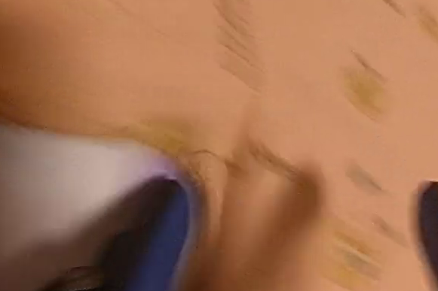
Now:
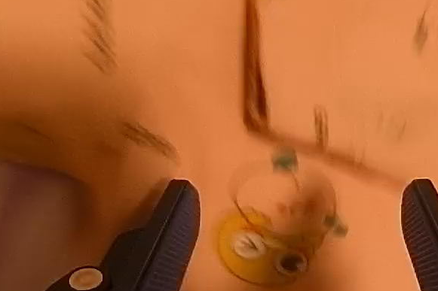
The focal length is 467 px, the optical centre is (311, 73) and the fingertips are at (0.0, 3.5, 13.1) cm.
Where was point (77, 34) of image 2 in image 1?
[214, 44]
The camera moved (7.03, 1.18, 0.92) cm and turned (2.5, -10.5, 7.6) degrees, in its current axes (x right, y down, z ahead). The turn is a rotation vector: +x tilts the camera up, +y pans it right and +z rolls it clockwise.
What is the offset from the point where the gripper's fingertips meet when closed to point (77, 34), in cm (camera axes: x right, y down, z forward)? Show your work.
Match in image 1: (214, 44)
Lens distortion: too large to triangulate
Depth by eye ≈ 13.7 cm
Right of the camera ≈ -7.6 cm
Down from the camera ≈ -1.3 cm
From the fingertips = (right, down, depth) - fingertips = (-7.6, -1.3, 13.7) - (0.0, 3.5, 13.1) = (-7.6, -4.8, 0.6) cm
Between the fingers? no
